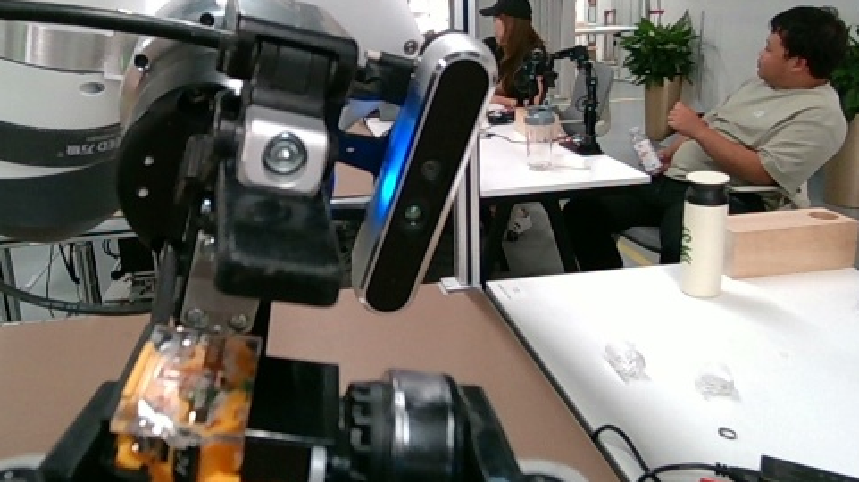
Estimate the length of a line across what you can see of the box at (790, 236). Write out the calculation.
True size ≈ 11.5 cm
Opposite edges: (788, 212), (794, 272)
Size in the image = √((794 - 788)² + (272 - 212)²) = 60 px
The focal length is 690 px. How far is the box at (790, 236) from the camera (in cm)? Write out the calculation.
Distance from the camera = focal length · true size / size in the image = 690 · 11.5 / 60 = 132.2 cm
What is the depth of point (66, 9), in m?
0.183
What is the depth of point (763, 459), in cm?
78.1
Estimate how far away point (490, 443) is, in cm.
12.7
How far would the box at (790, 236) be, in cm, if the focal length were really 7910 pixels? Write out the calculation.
Distance from the camera = focal length · true size / size in the image = 7910 · 11.5 / 60 = 1516.1 cm
